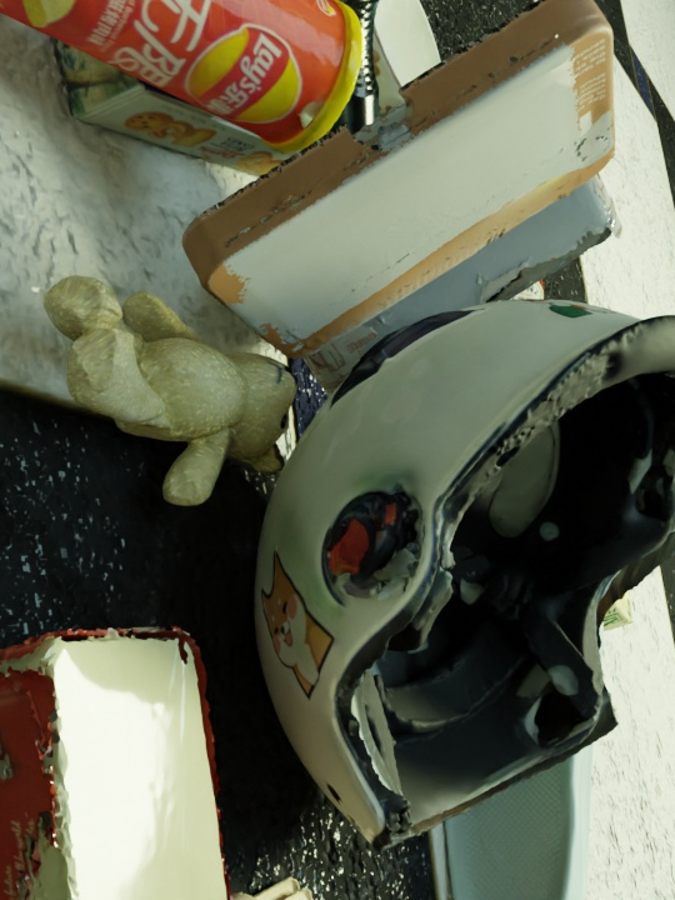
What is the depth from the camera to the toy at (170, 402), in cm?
49.2
